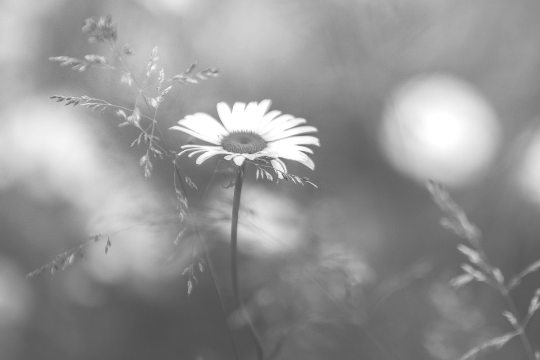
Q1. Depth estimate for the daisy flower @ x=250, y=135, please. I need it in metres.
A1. 0.214 m

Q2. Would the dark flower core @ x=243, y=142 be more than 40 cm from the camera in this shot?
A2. no

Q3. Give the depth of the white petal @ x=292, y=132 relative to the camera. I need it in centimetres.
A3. 21.1 cm

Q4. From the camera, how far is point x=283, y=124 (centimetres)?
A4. 21.8 cm

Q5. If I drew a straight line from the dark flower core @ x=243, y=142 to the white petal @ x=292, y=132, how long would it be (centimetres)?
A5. 1.7 cm

